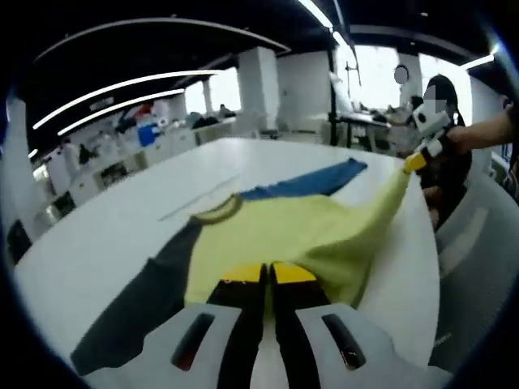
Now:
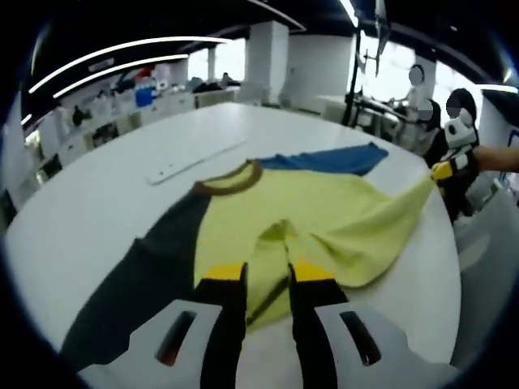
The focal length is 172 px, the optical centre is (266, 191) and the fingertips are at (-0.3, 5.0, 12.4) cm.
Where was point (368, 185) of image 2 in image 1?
[333, 203]
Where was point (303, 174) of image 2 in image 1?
[274, 202]
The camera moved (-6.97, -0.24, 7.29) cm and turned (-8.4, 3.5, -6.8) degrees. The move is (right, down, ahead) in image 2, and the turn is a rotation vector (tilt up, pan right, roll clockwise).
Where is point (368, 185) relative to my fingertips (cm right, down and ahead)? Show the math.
In image 1: (333, 203)
Lens distortion: too large to triangulate
Estimated depth ≈ 28.7 cm
Right of the camera ≈ 19.6 cm
Down from the camera ≈ -1.1 cm
Offset = (right, down, depth) − fingertips = (19.6, -1.1, 28.7) − (-0.3, 5.0, 12.4) = (19.9, -6.1, 16.3) cm
Is that point where the fingertips would close? no
